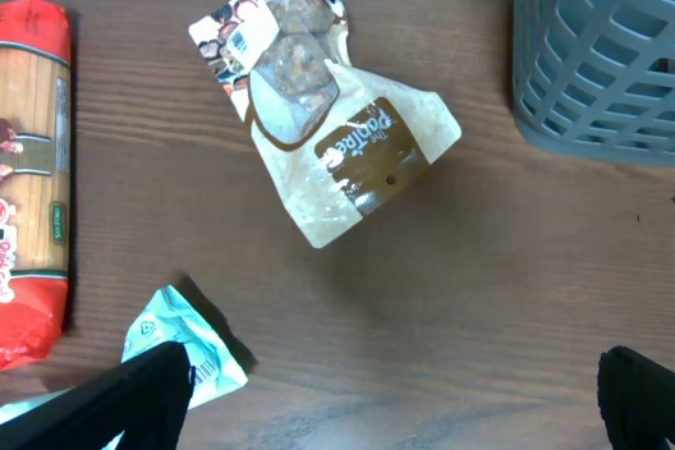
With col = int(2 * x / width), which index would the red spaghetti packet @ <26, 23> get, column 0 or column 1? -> column 0
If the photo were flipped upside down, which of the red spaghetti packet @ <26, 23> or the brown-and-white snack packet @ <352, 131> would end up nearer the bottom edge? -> the red spaghetti packet
